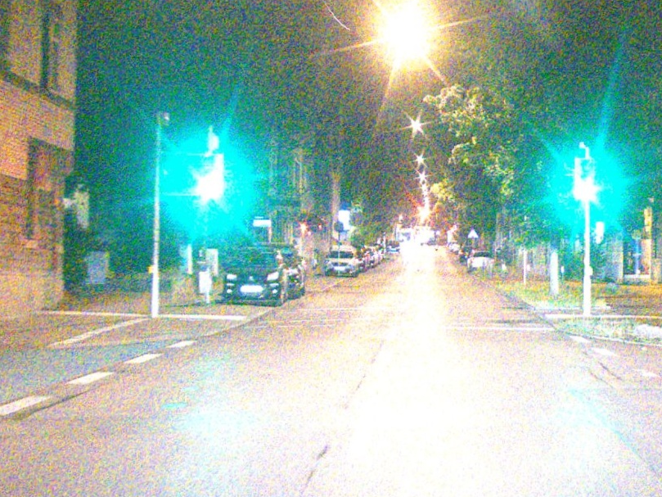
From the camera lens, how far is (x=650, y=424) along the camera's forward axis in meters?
11.6

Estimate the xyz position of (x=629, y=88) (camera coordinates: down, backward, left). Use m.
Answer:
(-4.22, -35.94, -8.25)

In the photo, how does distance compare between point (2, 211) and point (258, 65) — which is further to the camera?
point (258, 65)

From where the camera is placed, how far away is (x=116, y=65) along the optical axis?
4242 centimetres

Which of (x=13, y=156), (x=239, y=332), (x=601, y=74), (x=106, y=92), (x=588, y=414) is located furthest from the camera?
(x=106, y=92)

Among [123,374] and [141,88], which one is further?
[141,88]

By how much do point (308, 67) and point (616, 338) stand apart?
37.8 metres

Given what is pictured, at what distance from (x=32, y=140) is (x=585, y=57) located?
593 inches

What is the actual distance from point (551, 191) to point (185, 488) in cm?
3012

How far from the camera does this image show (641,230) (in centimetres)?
6481

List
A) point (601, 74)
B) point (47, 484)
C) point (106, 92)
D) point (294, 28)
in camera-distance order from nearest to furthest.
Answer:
1. point (47, 484)
2. point (601, 74)
3. point (106, 92)
4. point (294, 28)

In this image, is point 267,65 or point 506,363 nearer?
point 506,363

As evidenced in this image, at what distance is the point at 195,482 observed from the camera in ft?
30.2

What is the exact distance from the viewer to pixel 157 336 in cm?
2412

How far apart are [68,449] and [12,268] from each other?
17.7 metres

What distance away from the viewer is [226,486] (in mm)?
8904

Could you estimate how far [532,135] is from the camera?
34314 mm

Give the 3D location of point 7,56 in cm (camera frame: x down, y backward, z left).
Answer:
(-370, -2781, 647)

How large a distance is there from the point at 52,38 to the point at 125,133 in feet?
41.7

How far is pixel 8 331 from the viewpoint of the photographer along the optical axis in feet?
84.7

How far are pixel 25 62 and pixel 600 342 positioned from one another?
13593mm

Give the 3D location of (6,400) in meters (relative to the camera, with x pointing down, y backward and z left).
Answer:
(1.52, -14.44, 3.36)

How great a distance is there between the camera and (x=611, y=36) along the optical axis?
1449 inches
